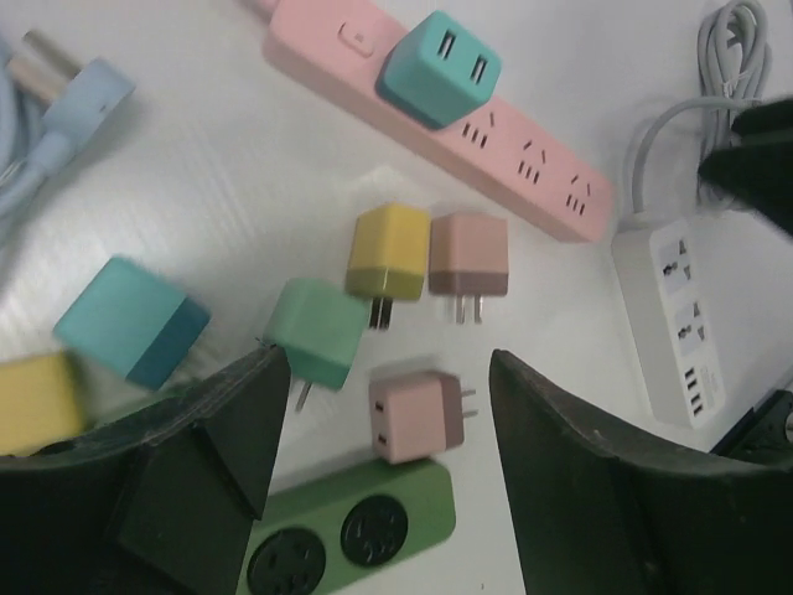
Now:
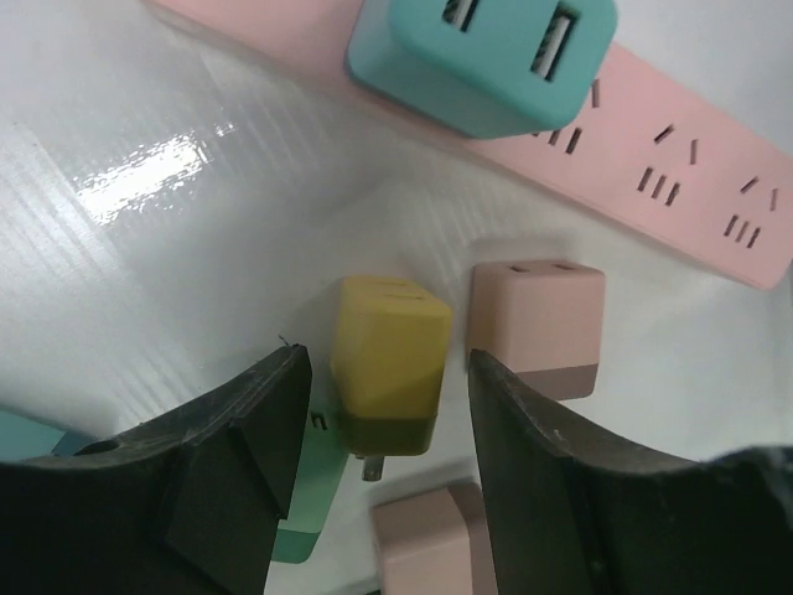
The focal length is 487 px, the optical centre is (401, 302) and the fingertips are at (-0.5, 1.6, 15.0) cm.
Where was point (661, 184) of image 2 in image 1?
[529, 171]
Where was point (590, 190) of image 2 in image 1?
[494, 169]
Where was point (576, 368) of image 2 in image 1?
[496, 274]
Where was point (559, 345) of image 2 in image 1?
[485, 257]
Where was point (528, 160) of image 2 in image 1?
[462, 149]
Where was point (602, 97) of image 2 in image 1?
[495, 122]
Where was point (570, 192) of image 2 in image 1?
[484, 169]
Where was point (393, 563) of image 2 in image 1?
[393, 401]
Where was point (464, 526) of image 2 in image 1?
[438, 382]
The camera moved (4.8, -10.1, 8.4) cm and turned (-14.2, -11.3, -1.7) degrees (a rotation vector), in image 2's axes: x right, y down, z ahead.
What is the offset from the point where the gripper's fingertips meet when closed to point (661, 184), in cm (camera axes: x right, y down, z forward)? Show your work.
Match in image 1: (529, 171)
Lens distortion: small
With the camera's turn undone = (529, 171) rotated by (14.2, 11.3, 1.7) degrees = (668, 17)
Parallax in y = 17 - 184 = -167 px
Pixels from centre = 17 - 302 = -285 px
Depth = (focal length * move down - pixels from centre * move ahead) / parallax = (487 * (-10.1) - (-285) * 8.4) / (-167) = (-4918.7 - (-2394)) / (-167) = -2524.7 / (-167) = 15.1 cm
Right of the camera = (x - centre x) * depth / focal length = (661 - 401) * 15.1 / 487 = 8.1 cm
Down from the camera = (y - centre y) * depth / focal length = (184 - 302) * 15.1 / 487 = -3.7 cm
From the fingertips = (right, down, depth) - fingertips = (8.1, -3.7, 15.1) - (-0.5, 1.6, 15.0) = (8.6, -5.3, 0.1) cm
Between the fingers? no
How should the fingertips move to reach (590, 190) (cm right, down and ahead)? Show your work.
Match in image 1: (494, 169)
Lens distortion: small
With the camera's turn undone = (494, 169) rotated by (14.2, 11.3, 1.7) degrees = (623, 17)
Parallax in y = 17 - 190 = -173 px
Pixels from centre = 17 - 302 = -285 px
Depth = (focal length * move down - pixels from centre * move ahead) / parallax = (487 * (-10.1) - (-285) * 8.4) / (-173) = (-4918.7 - (-2394)) / (-173) = -2524.7 / (-173) = 14.6 cm
Right of the camera = (x - centre x) * depth / focal length = (590 - 401) * 14.6 / 487 = 5.7 cm
Down from the camera = (y - centre y) * depth / focal length = (190 - 302) * 14.6 / 487 = -3.4 cm
From the fingertips = (right, down, depth) - fingertips = (5.7, -3.4, 14.6) - (-0.5, 1.6, 15.0) = (6.2, -5.0, -0.4) cm
Between the fingers? no
